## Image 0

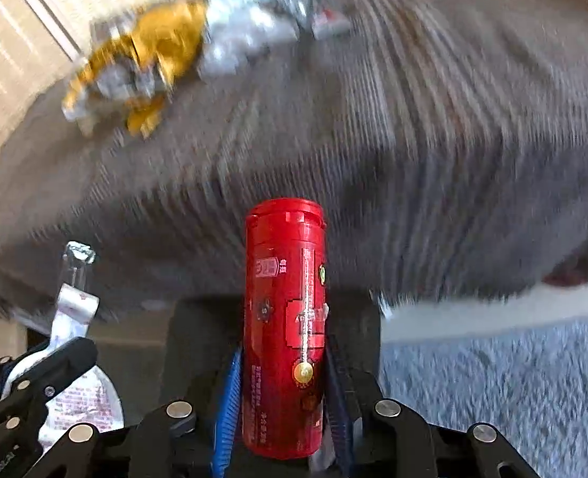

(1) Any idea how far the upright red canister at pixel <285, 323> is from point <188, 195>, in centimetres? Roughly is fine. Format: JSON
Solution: {"answer_cm": 7}
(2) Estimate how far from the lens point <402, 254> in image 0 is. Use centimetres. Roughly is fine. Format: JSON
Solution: {"answer_cm": 16}
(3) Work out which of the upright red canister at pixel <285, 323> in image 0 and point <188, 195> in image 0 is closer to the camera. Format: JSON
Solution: {"answer": "upright red canister at pixel <285, 323> in image 0"}
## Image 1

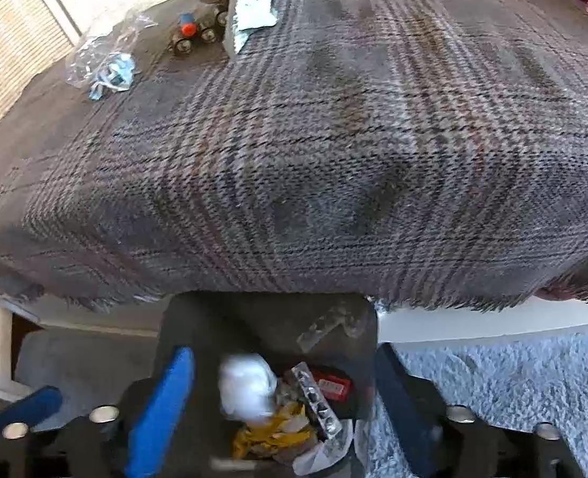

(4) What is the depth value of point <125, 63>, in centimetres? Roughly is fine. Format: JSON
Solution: {"answer_cm": 22}
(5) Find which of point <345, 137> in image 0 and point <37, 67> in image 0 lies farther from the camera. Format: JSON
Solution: {"answer": "point <37, 67> in image 0"}
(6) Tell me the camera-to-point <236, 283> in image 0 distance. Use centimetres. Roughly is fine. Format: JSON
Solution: {"answer_cm": 20}
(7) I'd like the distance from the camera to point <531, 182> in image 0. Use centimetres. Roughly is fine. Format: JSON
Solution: {"answer_cm": 11}
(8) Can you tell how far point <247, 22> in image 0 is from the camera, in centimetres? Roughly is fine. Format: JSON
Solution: {"answer_cm": 17}
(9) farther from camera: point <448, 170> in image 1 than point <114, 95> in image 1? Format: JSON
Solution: {"answer": false}
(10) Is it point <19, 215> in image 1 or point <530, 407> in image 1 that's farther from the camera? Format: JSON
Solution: {"answer": "point <530, 407> in image 1"}
